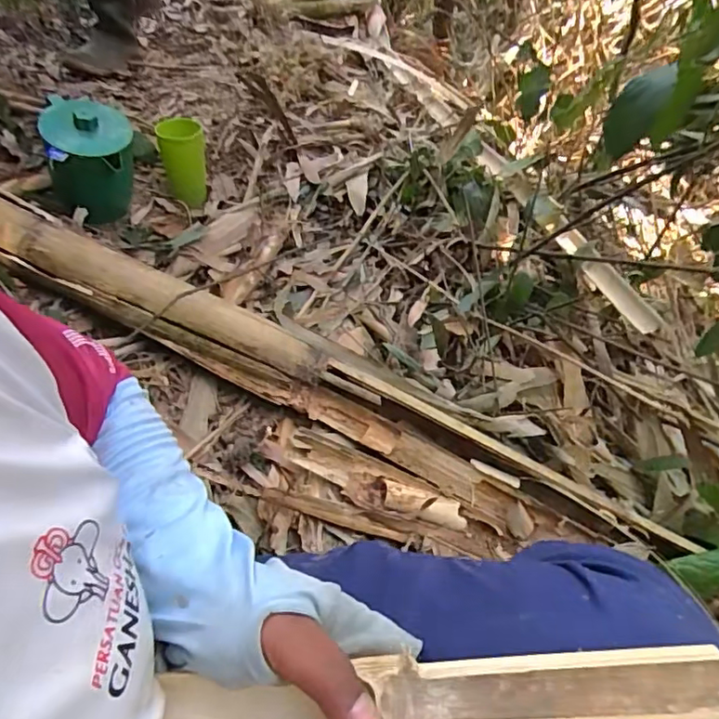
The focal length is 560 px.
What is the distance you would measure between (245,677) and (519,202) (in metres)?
1.041

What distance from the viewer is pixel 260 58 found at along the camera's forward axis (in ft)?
5.496

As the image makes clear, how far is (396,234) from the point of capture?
98.7 cm

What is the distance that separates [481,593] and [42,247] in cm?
77.2

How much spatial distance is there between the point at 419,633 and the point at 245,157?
3.399 feet

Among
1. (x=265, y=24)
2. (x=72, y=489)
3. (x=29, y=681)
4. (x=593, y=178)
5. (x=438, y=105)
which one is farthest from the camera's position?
(x=265, y=24)

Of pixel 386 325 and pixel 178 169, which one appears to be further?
pixel 178 169

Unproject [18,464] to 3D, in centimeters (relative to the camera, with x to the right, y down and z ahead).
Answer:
(-13.7, 4.2, 22.5)

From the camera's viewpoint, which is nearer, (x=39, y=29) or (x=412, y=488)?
(x=412, y=488)

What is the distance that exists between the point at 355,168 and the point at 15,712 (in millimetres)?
1051

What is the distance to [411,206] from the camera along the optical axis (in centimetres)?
105.0

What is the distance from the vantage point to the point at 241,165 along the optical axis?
1.114 m

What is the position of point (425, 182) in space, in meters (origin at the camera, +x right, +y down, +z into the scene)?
(0.126, -0.334, 1.059)

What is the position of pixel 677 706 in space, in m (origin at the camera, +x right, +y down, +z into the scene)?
(0.140, 0.152, 0.246)

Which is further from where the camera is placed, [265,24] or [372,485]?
[265,24]

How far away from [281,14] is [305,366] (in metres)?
1.723

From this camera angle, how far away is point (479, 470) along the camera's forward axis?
2.375ft

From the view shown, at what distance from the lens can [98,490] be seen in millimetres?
259

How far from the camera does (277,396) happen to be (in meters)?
0.749

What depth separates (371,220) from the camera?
3.414ft

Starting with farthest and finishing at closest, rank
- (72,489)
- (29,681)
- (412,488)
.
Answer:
(412,488), (72,489), (29,681)

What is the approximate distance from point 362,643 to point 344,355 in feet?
1.698

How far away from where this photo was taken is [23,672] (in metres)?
0.199
